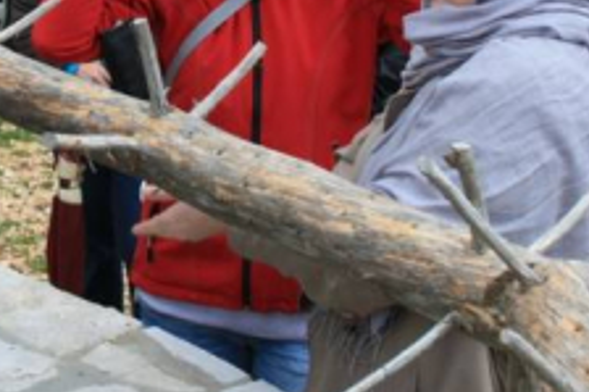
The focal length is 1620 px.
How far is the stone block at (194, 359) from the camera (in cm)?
351.8
